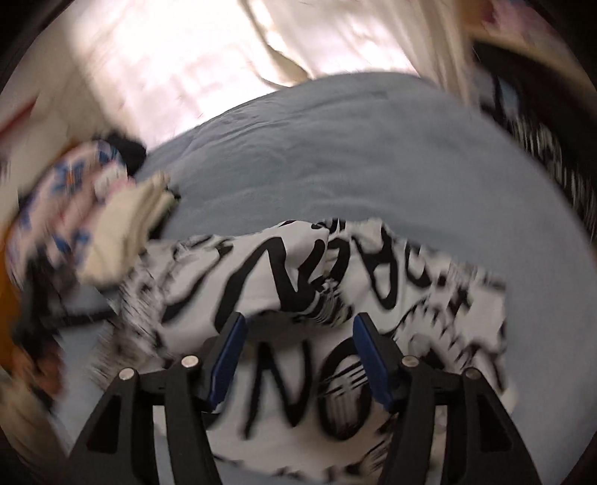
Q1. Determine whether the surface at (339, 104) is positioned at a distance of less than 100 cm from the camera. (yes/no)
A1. Yes

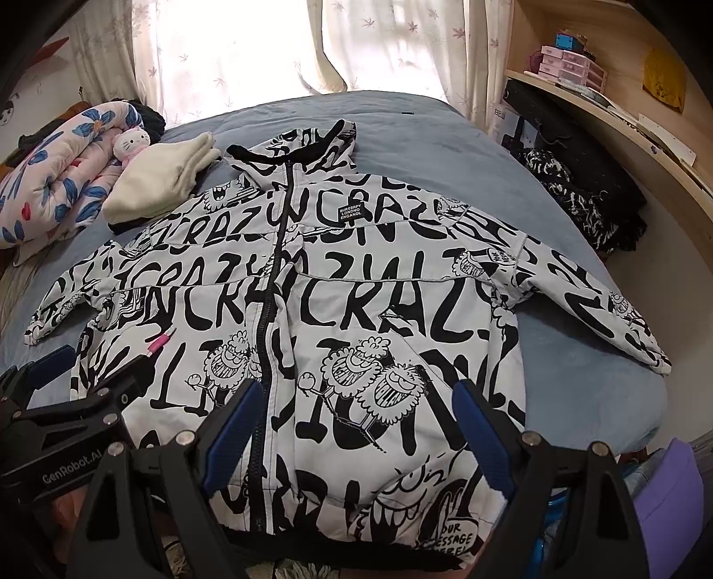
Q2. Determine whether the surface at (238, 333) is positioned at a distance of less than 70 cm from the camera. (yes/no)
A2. Yes

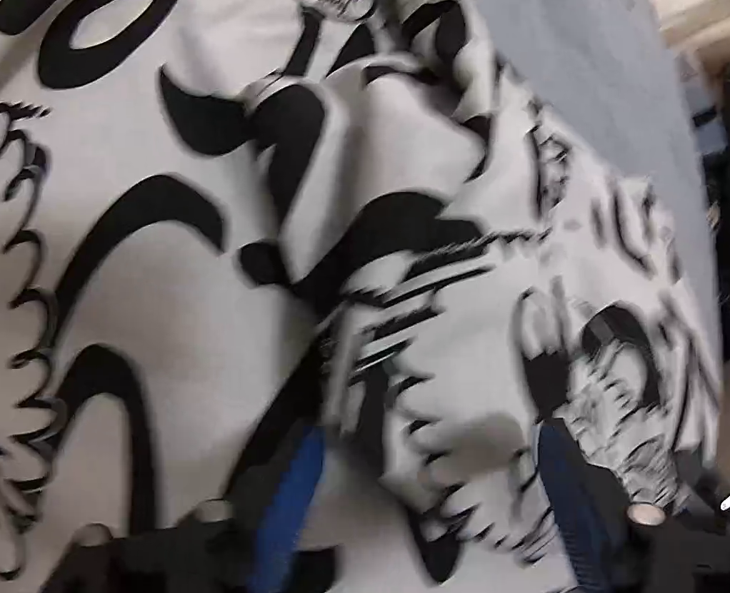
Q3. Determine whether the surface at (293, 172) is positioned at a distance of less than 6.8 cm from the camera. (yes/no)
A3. No

